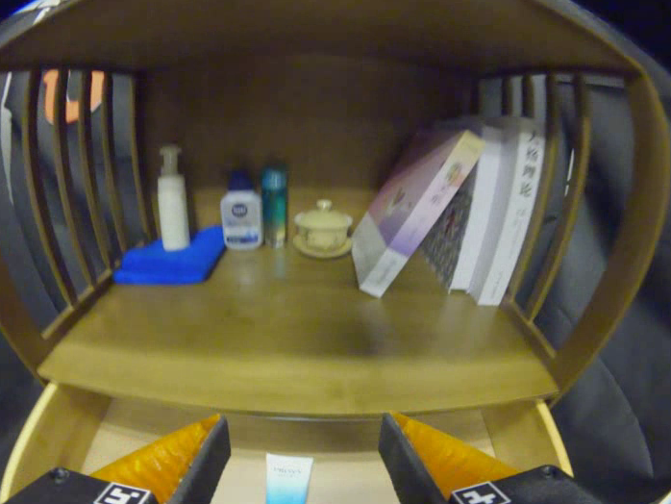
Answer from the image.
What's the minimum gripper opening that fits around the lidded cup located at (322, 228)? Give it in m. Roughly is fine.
I'd put it at 0.08 meters.
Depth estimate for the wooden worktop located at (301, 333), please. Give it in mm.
Its depth is about 299 millimeters.
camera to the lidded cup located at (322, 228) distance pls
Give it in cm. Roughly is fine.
Depth: 40 centimeters.
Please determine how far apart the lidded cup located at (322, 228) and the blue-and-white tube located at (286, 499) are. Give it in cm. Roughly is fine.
The distance is about 37 centimeters.
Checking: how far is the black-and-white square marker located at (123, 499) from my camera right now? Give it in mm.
Around 57 millimeters.
